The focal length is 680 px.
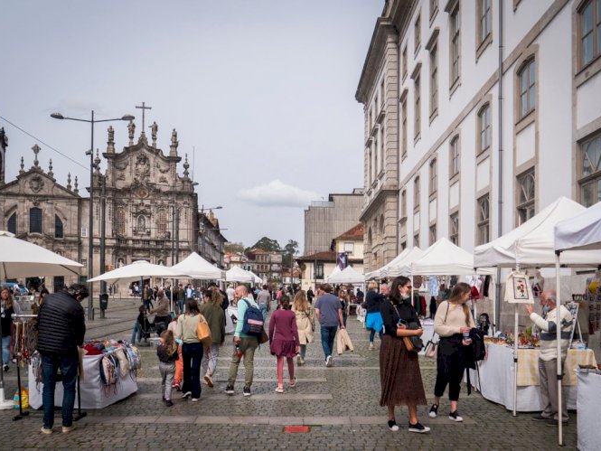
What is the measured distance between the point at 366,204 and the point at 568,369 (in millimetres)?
40071

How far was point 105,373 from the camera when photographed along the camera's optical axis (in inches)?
387

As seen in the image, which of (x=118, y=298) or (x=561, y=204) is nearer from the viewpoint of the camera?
(x=561, y=204)

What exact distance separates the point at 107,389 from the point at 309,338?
5.69m

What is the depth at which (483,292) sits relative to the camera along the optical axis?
19.4m

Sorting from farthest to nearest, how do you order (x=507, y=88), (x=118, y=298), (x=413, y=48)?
1. (x=118, y=298)
2. (x=413, y=48)
3. (x=507, y=88)

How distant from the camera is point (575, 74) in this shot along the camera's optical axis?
555 inches

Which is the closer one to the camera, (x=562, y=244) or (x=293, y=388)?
(x=562, y=244)

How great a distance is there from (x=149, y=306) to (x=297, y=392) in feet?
50.9

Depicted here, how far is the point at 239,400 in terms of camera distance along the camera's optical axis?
10.5 metres

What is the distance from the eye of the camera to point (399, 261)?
23413mm

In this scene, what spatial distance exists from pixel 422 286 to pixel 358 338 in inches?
321

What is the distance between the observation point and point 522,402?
9469mm

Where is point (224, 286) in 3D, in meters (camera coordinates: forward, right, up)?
(42.66, -4.78, -3.81)

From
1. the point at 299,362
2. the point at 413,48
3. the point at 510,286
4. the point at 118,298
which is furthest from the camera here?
the point at 118,298

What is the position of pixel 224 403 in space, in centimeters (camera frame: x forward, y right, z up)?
(1027, -115, -270)

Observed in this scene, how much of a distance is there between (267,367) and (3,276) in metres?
5.77

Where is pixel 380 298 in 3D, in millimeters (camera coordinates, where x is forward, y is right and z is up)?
(17985, 2115, -1947)

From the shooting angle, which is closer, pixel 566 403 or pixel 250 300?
pixel 566 403

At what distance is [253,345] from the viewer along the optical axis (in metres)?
11.0

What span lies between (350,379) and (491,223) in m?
9.11

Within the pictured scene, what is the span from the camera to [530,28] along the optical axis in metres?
17.1

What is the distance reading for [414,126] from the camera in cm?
3380
